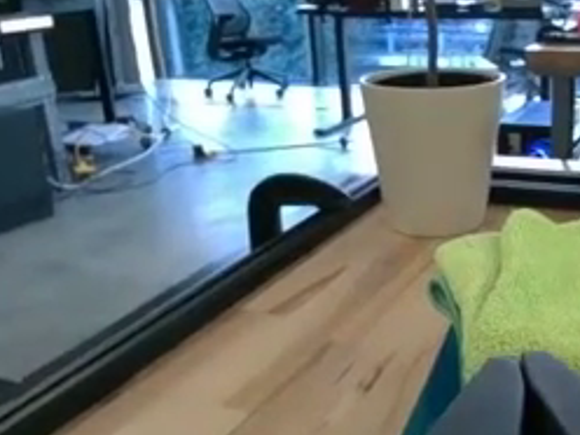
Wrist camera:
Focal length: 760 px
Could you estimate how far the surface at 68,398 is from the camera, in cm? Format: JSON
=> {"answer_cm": 46.8}
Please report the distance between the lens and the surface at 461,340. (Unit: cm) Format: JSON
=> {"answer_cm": 34.6}
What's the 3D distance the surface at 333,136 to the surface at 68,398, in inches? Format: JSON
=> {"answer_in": 163.5}
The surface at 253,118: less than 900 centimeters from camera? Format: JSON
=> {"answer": true}
